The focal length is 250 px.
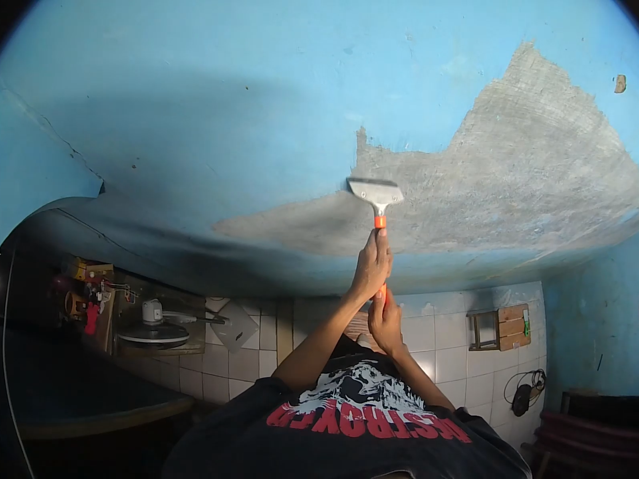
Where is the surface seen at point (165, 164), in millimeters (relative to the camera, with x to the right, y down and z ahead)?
(-283, -140, 371)

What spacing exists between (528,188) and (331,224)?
20.55 inches

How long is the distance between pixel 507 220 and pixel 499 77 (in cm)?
53.1

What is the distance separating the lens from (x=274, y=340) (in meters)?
1.855

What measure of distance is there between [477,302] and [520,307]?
495 millimetres

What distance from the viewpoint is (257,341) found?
6.024 ft

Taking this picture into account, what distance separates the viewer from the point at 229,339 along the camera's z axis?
1.837 meters

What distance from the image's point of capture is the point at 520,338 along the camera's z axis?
1127mm

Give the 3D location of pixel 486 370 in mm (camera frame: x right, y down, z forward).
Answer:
(1419, 1106, 1502)

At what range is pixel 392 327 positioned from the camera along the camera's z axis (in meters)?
0.458

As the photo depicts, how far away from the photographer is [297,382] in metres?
0.414

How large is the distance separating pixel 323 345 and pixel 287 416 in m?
0.189

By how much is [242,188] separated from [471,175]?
464 mm

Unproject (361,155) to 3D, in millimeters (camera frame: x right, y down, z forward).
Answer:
(68, -139, 387)

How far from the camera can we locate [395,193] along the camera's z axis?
0.445m

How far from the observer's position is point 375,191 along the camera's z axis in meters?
0.440

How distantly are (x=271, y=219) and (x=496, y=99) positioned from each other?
54.9cm

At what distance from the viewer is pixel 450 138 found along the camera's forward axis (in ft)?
1.061
